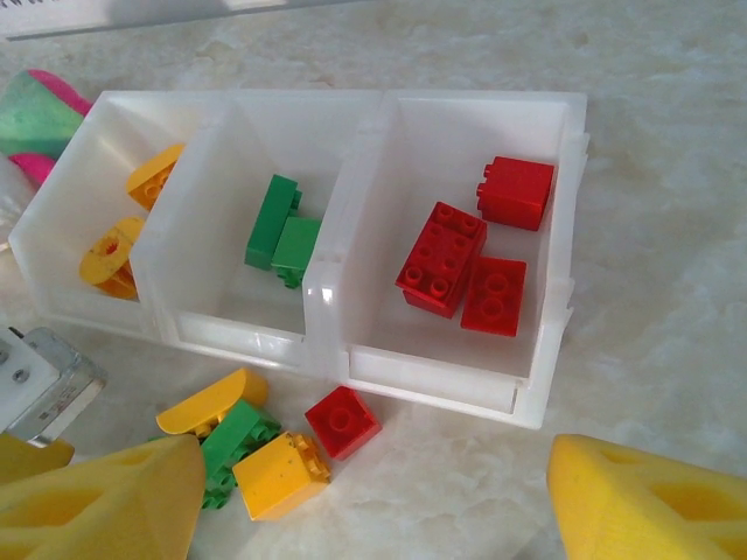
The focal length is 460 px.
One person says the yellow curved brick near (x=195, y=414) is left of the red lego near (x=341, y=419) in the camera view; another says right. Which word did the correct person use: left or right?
Left.
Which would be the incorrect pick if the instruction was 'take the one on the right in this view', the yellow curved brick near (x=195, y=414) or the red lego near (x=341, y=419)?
The yellow curved brick.
